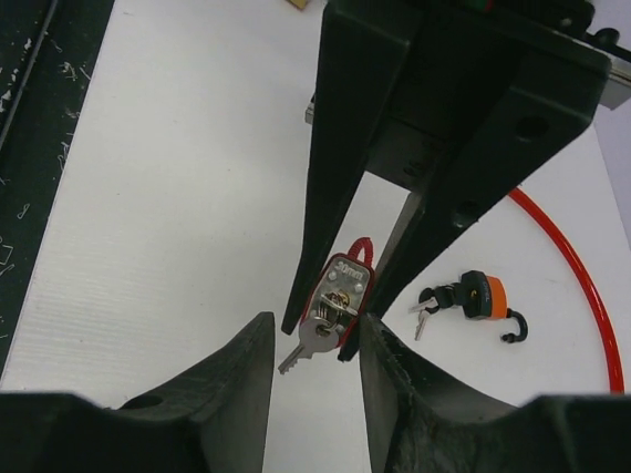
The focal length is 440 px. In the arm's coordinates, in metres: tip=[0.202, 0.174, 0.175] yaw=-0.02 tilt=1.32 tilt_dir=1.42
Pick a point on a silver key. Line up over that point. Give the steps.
Silver key: pixel (318, 337)
Going straight down, the gripper lands at: (316, 324)
Gap right in the image ≈ 0.003 m
Gap up in the image ≈ -0.003 m
Image right, in the arm's axes = (cos(yaw), sin(yaw)) = (cos(-0.02), sin(-0.02)) = (1.000, -0.020)
Image up, in the arm's axes = (-sin(yaw), cos(yaw)) = (0.020, 1.000)
Move = gap right × image right + gap up × image up = 0.003 × (1.000, -0.020) + (-0.003) × (0.020, 1.000) = (0.003, -0.003) m
Goal = tip + move = (0.202, 0.174) + (0.003, -0.003) = (0.205, 0.171) m
Distance to move = √(0.003² + (-0.003)²) = 0.004 m
Lined up before the move (within 0.02 m)? 0.004 < 0.02, so yes
